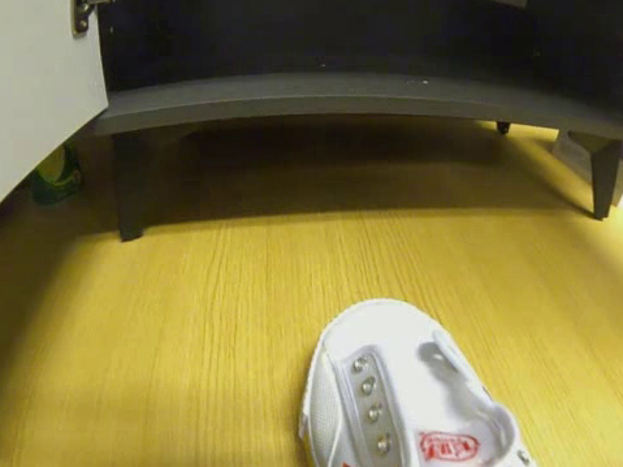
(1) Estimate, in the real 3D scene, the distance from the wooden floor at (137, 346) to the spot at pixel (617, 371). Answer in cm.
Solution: 32.5 centimetres
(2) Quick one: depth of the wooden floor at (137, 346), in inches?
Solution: 9.5 inches
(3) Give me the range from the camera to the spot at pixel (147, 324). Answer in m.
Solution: 0.257 metres
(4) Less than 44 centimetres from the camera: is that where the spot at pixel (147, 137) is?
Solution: Yes
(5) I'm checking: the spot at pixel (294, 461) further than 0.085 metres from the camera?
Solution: Yes
